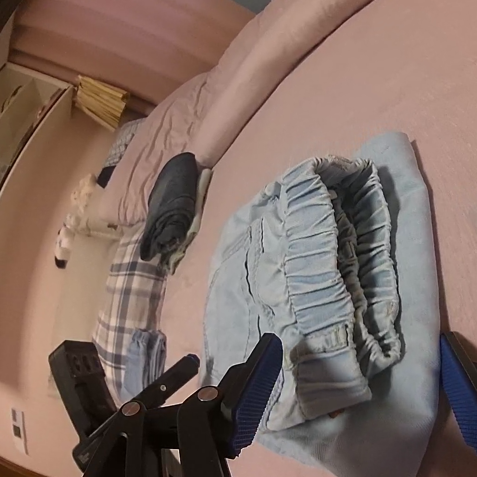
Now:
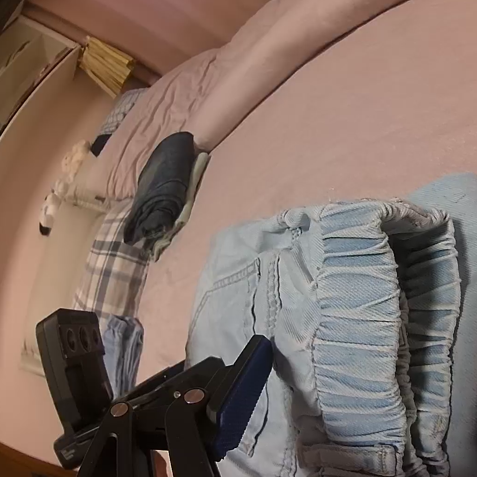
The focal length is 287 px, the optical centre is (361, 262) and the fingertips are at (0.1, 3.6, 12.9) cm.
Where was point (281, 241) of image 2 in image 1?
[265, 210]
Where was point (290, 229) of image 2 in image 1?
[270, 199]
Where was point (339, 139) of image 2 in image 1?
[318, 131]
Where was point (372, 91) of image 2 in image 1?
[340, 89]
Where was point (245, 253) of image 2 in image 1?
[242, 228]
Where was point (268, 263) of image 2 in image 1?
[256, 225]
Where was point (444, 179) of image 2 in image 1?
[374, 138]
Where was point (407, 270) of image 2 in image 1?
[354, 208]
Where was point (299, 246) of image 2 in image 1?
[275, 205]
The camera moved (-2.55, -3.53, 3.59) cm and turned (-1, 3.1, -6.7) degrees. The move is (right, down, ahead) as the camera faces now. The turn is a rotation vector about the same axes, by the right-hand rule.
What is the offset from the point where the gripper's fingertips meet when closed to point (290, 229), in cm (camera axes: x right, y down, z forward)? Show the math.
Same point in image 1: (270, 199)
Lens distortion: too large to triangulate
Depth ~ 12.7 cm
Right of the camera ~ -3.3 cm
Down from the camera ~ -1.5 cm
From the fingertips = (right, down, depth) - fingertips = (-3.3, -1.5, 12.7) - (0.1, 3.6, 12.9) = (-3.4, -5.1, -0.2) cm
Would closing now pinch that exact spot? no
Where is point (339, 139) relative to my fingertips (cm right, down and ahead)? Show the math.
Same point in image 1: (318, 131)
Lens distortion: too large to triangulate
Depth ~ 20.3 cm
Right of the camera ~ -1.7 cm
Down from the camera ~ -9.3 cm
From the fingertips = (right, down, depth) - fingertips = (-1.7, -9.3, 20.3) - (0.1, 3.6, 12.9) = (-1.8, -12.9, 7.4) cm
Would closing now pinch that exact spot? no
